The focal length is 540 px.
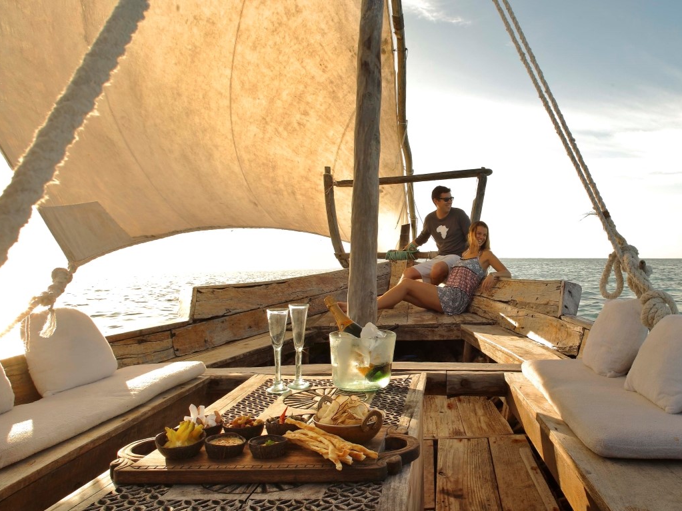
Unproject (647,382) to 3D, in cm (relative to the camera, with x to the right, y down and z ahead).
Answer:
(102, 42, 183)

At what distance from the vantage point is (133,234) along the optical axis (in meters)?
6.35

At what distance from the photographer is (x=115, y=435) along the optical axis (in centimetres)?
175

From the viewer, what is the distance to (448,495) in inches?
83.0

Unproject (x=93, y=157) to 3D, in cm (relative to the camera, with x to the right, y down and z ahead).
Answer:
(-257, -102, 551)

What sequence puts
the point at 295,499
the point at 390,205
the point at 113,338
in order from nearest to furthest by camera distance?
the point at 295,499, the point at 113,338, the point at 390,205

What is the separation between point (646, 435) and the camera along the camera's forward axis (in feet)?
5.05

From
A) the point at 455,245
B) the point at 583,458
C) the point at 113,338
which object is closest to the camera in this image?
the point at 583,458

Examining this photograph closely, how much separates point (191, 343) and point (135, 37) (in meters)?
3.85

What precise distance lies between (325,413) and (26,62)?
5041 millimetres

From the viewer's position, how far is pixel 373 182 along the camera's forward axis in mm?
2741

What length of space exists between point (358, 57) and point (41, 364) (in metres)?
2.09

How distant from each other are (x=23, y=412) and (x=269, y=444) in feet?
3.68

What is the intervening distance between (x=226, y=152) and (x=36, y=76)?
7.95ft

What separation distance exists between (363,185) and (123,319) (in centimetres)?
1277

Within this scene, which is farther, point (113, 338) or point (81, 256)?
point (81, 256)

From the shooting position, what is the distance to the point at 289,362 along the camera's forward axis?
4.19 metres

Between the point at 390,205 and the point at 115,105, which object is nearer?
the point at 115,105

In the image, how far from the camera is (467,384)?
2.54 meters

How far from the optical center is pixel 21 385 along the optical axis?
83.1 inches

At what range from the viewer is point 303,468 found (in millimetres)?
1085

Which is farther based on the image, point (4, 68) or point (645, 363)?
point (4, 68)

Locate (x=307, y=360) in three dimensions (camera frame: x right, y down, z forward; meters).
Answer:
(-0.27, 0.83, 4.24)
